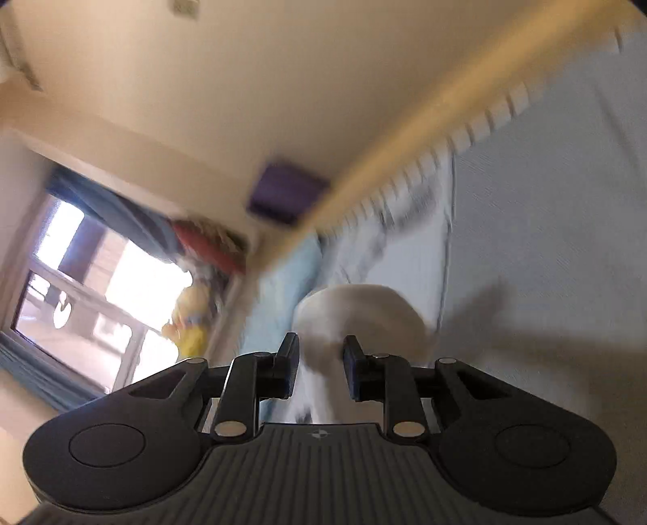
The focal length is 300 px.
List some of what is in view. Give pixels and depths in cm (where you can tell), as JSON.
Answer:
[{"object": "white cuff", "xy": [364, 315], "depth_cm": 15.0}, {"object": "yellow toy", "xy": [189, 318], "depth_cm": 124.8}, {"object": "window", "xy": [81, 299]}]

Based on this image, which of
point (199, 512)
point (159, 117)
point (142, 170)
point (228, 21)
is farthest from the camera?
point (142, 170)

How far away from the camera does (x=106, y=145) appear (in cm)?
113.9

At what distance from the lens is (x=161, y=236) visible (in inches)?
65.10

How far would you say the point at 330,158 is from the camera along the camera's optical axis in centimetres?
101.4

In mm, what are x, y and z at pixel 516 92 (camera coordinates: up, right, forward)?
(177, 192, 213)

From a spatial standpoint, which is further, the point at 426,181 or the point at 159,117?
the point at 159,117

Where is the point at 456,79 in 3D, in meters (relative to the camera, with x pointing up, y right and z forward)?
(0.221, 0.155, 0.270)

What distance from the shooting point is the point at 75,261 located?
1797 millimetres

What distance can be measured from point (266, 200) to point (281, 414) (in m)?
0.80

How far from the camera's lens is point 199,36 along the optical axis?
25.97 inches

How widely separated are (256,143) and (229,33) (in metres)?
0.45

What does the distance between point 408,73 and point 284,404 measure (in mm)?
800

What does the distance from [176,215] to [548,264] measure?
1382mm

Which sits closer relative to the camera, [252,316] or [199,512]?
[199,512]

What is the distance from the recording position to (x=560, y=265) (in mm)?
143

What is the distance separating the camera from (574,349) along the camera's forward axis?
116mm

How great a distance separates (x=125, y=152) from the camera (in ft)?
3.84
